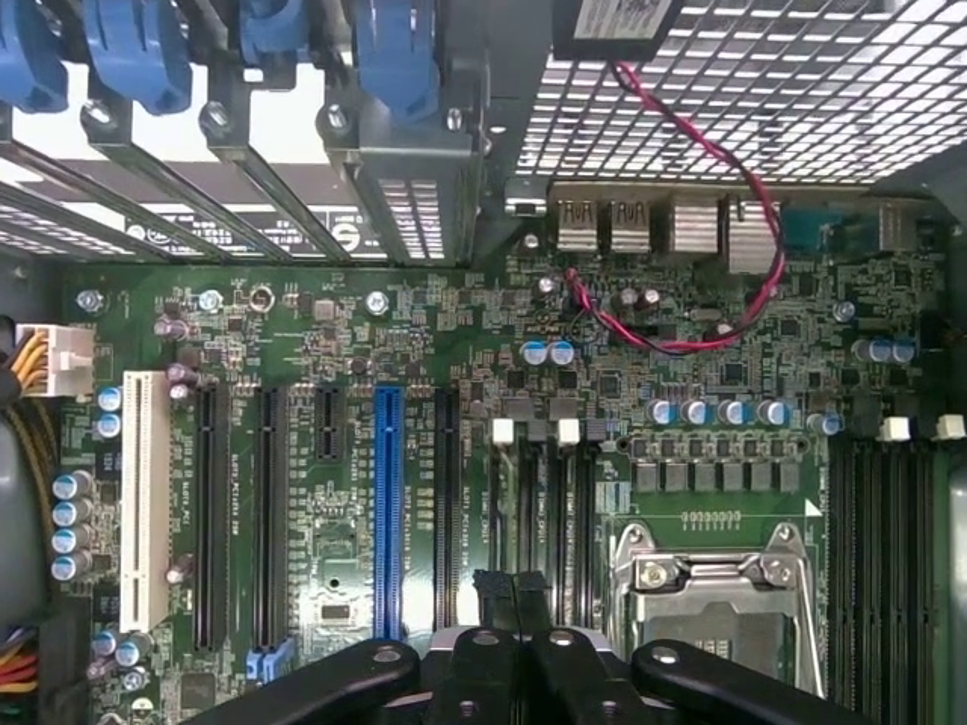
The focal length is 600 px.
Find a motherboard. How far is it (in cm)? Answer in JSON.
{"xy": [354, 438], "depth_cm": 21.0}
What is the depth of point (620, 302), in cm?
20.6
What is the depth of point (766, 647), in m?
0.212
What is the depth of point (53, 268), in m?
0.204
